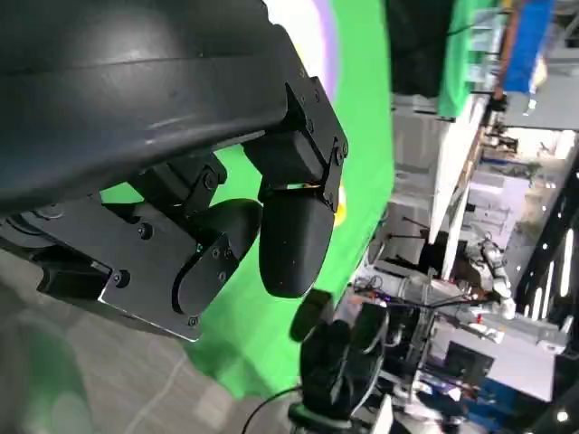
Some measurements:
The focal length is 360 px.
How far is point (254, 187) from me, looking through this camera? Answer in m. roughly 0.415 m
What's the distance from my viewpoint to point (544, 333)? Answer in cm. roughly 222.2 cm
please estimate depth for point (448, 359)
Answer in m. roughly 2.714 m
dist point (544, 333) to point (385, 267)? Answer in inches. roughly 41.9 in
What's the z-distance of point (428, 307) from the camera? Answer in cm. roughly 245.2 cm
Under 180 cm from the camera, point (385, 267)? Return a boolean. false
